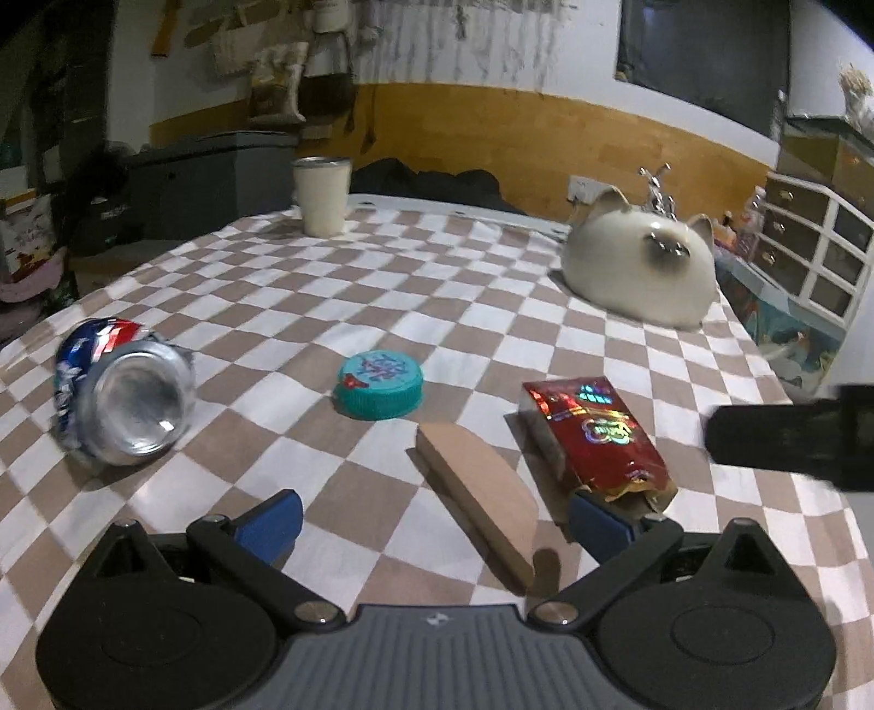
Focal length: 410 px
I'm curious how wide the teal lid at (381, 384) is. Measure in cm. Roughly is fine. 5
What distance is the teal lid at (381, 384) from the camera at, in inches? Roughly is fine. 9
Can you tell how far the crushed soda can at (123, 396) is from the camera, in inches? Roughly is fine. 6
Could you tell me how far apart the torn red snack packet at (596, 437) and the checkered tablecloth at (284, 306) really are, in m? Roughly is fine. 0.27
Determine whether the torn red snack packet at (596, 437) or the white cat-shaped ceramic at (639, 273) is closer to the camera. torn red snack packet
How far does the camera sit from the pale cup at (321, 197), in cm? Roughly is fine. 47
